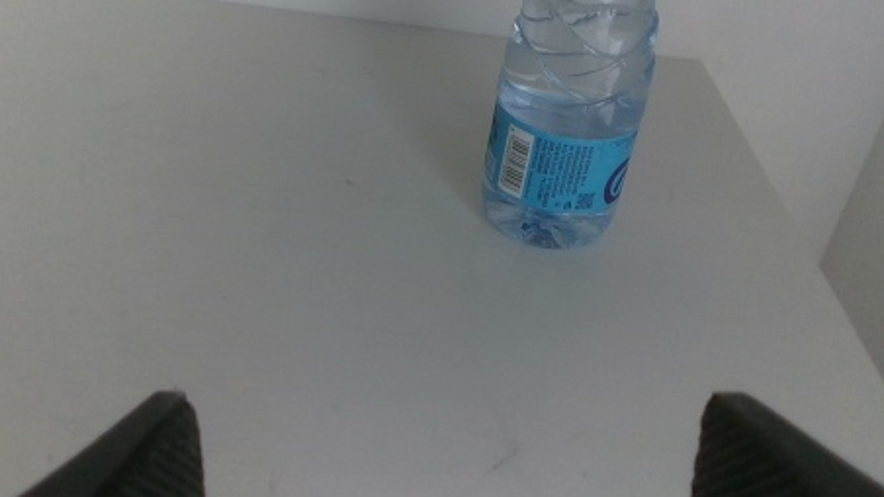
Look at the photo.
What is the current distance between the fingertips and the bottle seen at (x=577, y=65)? 27.3 cm
